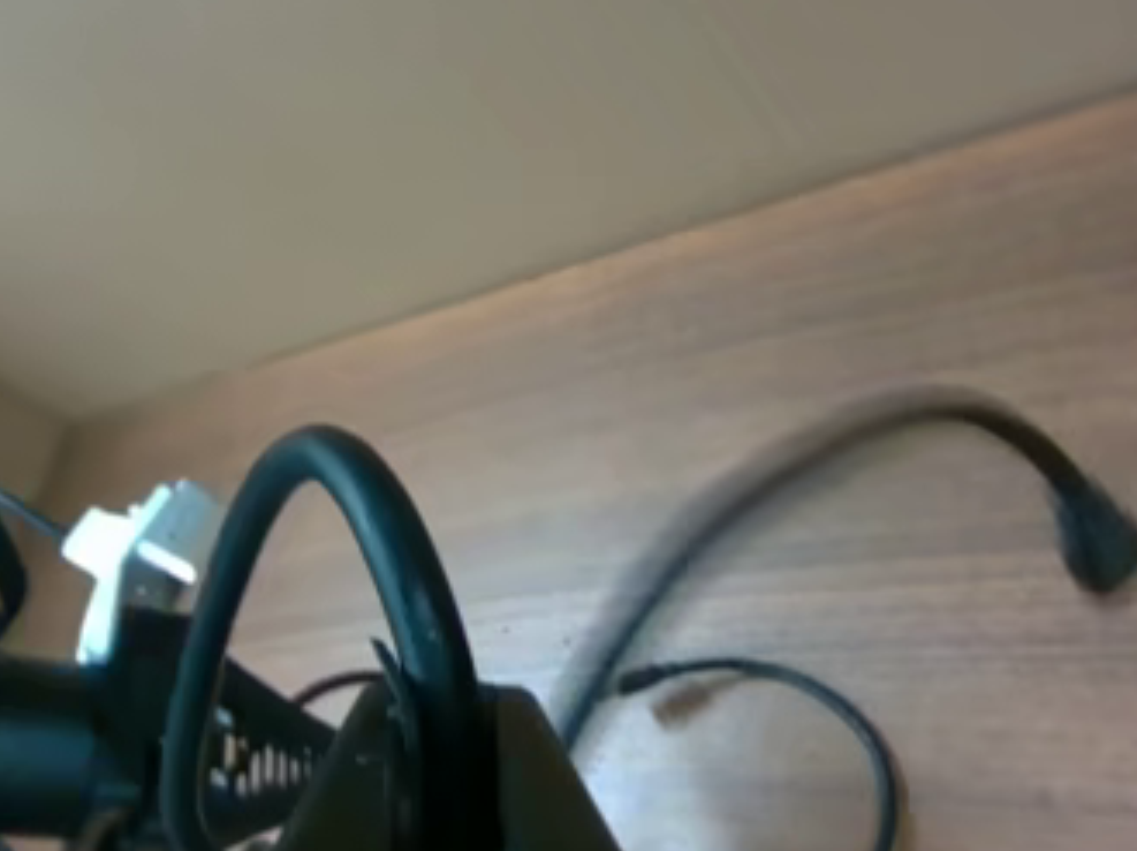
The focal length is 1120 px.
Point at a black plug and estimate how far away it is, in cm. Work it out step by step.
Position in the image: (1100, 534)
Endpoints: (1076, 494), (1122, 587)
Apparent size = √((1122 - 1076)² + (587 - 494)²) = 104 px
Real size ≈ 3.9 cm
Distance from the camera = focal length × real size / apparent size = 1120 × 3.9 / 104 = 42.0 cm
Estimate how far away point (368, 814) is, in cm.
6.9
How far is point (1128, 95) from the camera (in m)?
0.534
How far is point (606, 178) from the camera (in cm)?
67.7
